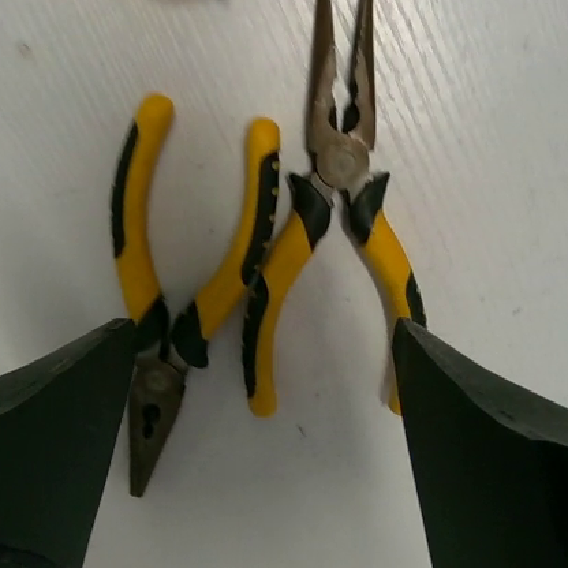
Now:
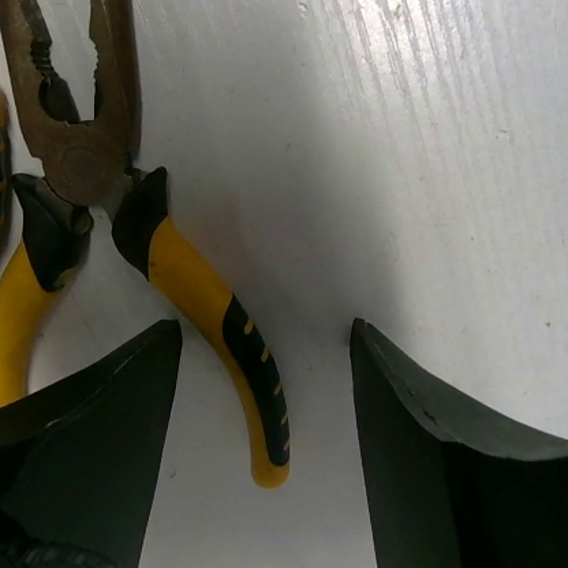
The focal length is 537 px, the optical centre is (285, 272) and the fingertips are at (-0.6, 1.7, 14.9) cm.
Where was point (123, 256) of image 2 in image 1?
[346, 234]
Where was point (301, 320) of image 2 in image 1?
[475, 264]
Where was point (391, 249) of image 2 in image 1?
[532, 203]
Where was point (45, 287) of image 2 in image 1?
[312, 249]
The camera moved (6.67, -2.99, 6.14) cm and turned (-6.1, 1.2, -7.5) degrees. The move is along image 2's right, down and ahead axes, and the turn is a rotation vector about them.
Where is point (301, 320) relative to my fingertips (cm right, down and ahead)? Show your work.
Same point in image 1: (475, 264)
Lens distortion: small
Corrected for the turn = (475, 264) rotated by (6.1, -1.2, 7.5) degrees = (466, 231)
Shift in x = 466 - 301 = 165 px
Pixels from centre = 466 - 285 = 181 px
Depth = (focal length × move right - pixels from centre × move ahead) / shift = (537 × 6.67 - 181 × 6.14) / 165 = (3581.79 - 1111.34) / 165 = 2470.45 / 165 = 15.0 cm
Right of the camera = (x - centre x) × depth / focal length = (301 - 285) × 15.0 / 537 = 0.4 cm
Down from the camera = (y - centre y) × depth / focal length = (320 - 272) × 15.0 / 537 = 1.3 cm
From the fingertips = (right, down, depth) - fingertips = (0.4, 1.3, 15.0) - (-0.6, 1.7, 14.9) = (1.0, -0.4, 0.1) cm
Between the fingers? yes
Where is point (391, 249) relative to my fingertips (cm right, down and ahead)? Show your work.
Same point in image 1: (532, 203)
Lens distortion: small
Corrected for the turn = (532, 203) rotated by (6.1, -1.2, 7.5) degrees = (533, 178)
Shift in x = 533 - 391 = 142 px
Pixels from centre = 533 - 285 = 248 px
Depth = (focal length × move right - pixels from centre × move ahead) / shift = (537 × 6.67 - 248 × 6.14) / 142 = (3581.79 - 1522.72) / 142 = 2059.07 / 142 = 14.5 cm
Right of the camera = (x - centre x) × depth / focal length = (391 - 285) × 14.5 / 537 = 2.9 cm
Down from the camera = (y - centre y) × depth / focal length = (249 - 272) × 14.5 / 537 = -0.6 cm
From the fingertips = (right, down, depth) - fingertips = (2.9, -0.6, 14.5) - (-0.6, 1.7, 14.9) = (3.5, -2.3, -0.4) cm
Between the fingers? no
